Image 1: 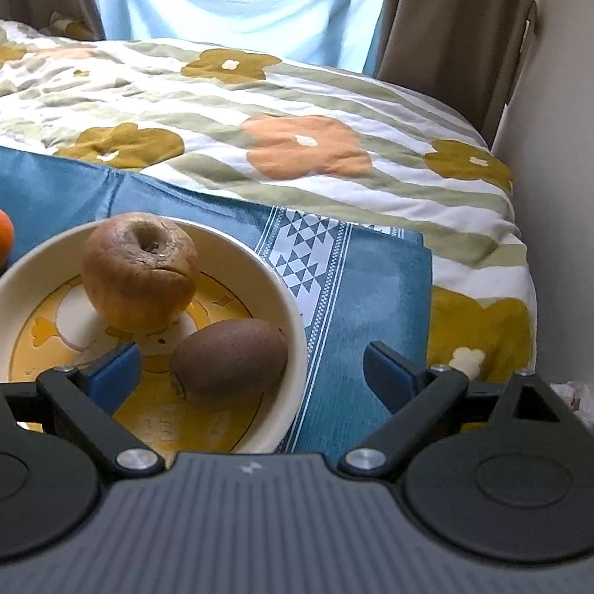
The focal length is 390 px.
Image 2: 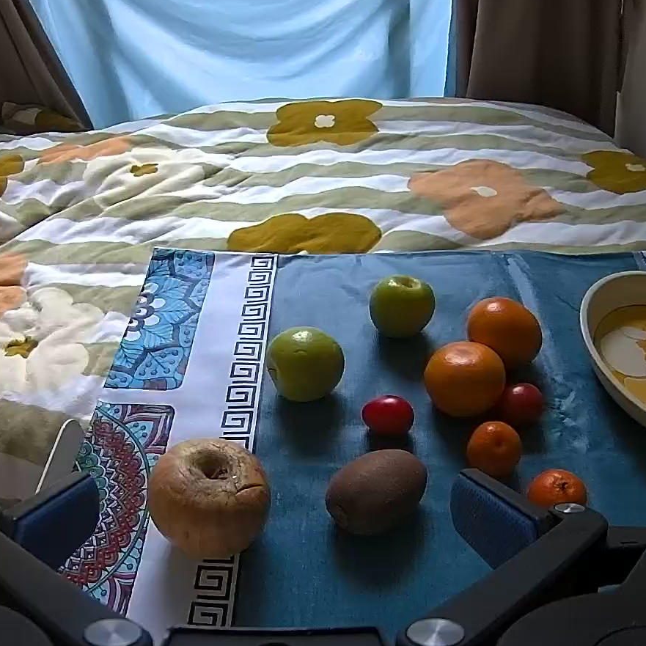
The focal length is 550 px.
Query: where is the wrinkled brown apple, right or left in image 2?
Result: left
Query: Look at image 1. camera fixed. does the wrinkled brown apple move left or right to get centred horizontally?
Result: right
